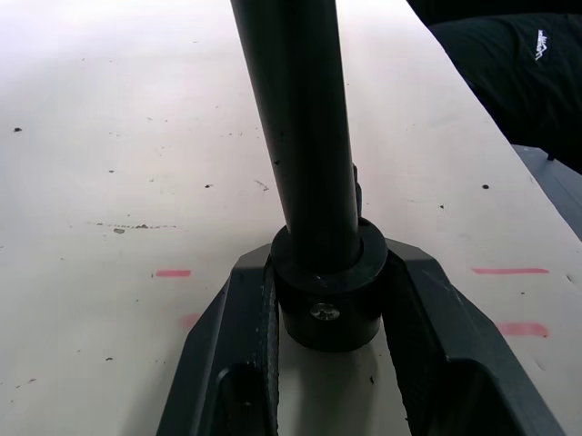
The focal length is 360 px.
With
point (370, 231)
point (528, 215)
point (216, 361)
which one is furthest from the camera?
point (528, 215)

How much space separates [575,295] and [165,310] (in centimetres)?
12.2

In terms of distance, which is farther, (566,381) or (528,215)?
(528,215)

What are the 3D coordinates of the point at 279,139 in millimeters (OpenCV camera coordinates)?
(-2, -14, 64)

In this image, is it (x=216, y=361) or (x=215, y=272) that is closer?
(x=216, y=361)

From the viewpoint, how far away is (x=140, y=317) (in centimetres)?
10.3

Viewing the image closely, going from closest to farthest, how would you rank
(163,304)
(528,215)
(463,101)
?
(163,304) < (528,215) < (463,101)

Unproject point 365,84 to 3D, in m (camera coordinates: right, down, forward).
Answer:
(0.043, -0.076, 0.205)

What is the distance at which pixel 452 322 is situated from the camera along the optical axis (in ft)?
0.20

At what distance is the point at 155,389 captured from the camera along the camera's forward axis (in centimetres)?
8.9

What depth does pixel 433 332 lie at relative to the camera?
0.06 metres

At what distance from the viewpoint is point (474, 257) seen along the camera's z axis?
11.7 centimetres

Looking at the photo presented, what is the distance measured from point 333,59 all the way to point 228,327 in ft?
0.16

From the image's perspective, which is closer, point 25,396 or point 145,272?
point 25,396

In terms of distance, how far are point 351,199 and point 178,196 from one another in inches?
3.38

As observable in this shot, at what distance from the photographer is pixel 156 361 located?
0.09 meters

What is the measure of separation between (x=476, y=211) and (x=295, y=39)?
0.347ft

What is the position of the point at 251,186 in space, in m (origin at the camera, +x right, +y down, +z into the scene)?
(-0.015, -0.012, 0.141)

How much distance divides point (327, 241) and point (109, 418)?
2.66 inches

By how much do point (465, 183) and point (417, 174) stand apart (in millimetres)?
19

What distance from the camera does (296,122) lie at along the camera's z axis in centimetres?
6.1

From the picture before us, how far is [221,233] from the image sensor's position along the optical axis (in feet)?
0.41

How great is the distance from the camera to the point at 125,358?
0.10m
